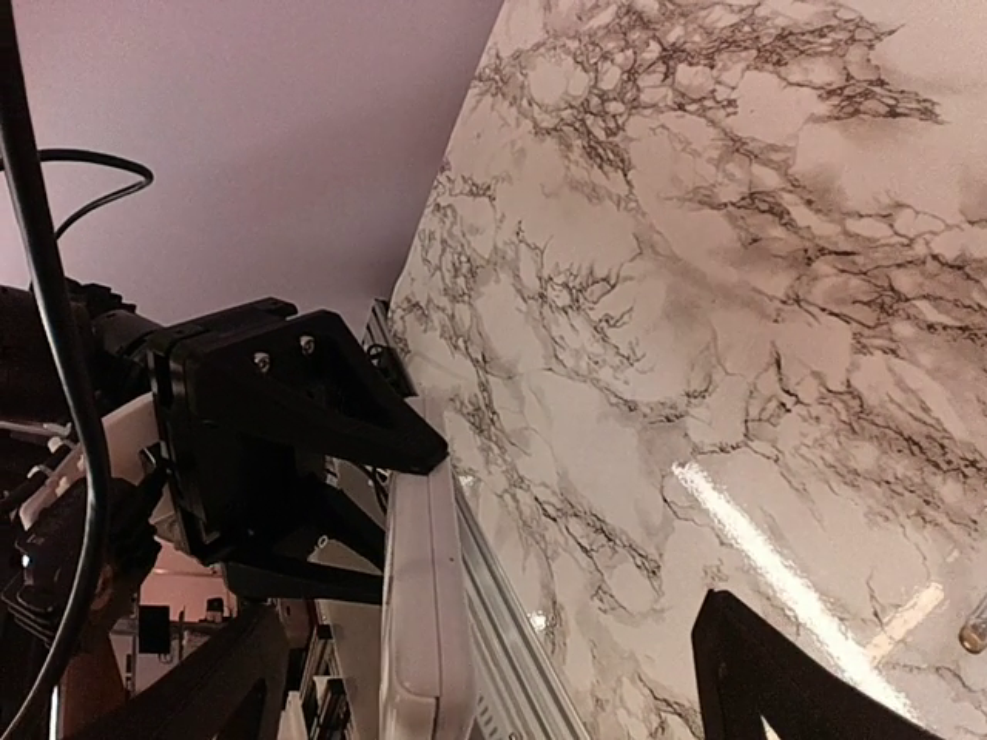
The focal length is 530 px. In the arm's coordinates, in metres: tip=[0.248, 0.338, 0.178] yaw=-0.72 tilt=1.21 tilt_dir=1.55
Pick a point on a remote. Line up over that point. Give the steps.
Remote: pixel (421, 617)
Spot straight below the gripper: (493, 632)
Error right in the picture ≈ -0.010 m
Error up in the picture ≈ 0.002 m
Picture right, in the arm's axes = (cos(yaw), sin(yaw)) = (cos(-0.72), sin(-0.72)) = (0.752, -0.659)
Picture up, in the arm's axes = (-sin(yaw), cos(yaw)) = (0.659, 0.752)
Move = error right × picture right + error up × picture up = -0.010 × (0.752, -0.659) + 0.002 × (0.659, 0.752) = (-0.006, 0.008) m
Goal = tip + move = (0.248, 0.338) + (-0.006, 0.008) = (0.242, 0.346) m
Distance to move = √((-0.006)² + 0.008²) = 0.010 m
Already lined up (within 0.02 m)? 0.010 < 0.02, so yes
